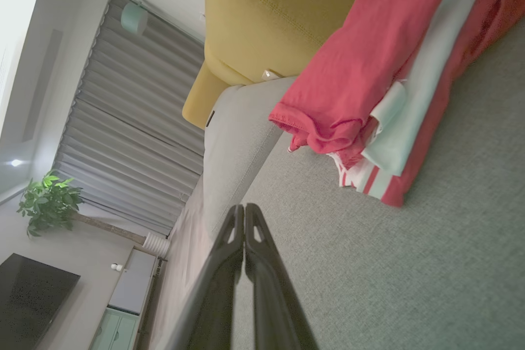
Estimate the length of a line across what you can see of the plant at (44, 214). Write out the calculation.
Physical size ≈ 78.3 cm
Edges: (36, 236), (60, 179)
Apparent size = √((60 - 36)² + (236 - 179)²) = 62 px
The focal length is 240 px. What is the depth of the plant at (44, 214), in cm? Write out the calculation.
Depth = focal length × physical size / apparent size = 240 × 78.3 / 62 = 303.1 cm
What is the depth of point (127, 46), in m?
3.227
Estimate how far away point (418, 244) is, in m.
0.144
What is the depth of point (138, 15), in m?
2.663
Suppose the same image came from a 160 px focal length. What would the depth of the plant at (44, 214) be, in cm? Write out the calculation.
Depth = focal length × physical size / apparent size = 160 × 78.3 / 62 = 202.1 cm
